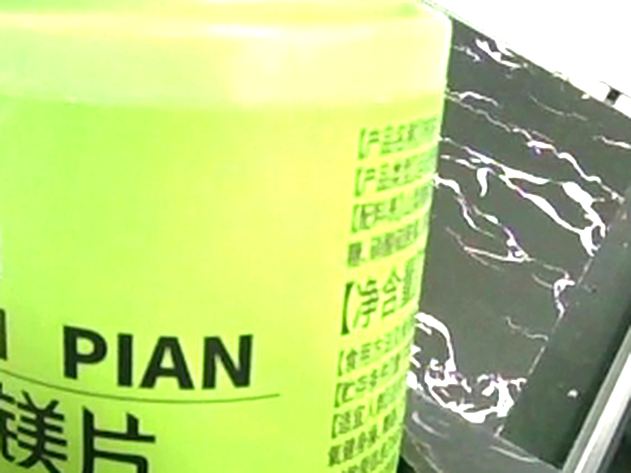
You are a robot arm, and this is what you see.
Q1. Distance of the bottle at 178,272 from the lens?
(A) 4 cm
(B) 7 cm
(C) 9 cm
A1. (B)

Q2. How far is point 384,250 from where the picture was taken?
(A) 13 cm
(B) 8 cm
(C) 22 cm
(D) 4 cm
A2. (B)

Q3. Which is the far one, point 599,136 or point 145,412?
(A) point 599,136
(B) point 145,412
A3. (A)

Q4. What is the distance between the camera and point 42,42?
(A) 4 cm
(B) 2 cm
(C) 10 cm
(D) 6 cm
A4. (D)

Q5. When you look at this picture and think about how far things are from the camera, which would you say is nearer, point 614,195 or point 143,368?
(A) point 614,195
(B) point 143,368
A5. (B)

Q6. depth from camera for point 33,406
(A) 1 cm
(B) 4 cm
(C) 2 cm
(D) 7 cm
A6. (D)

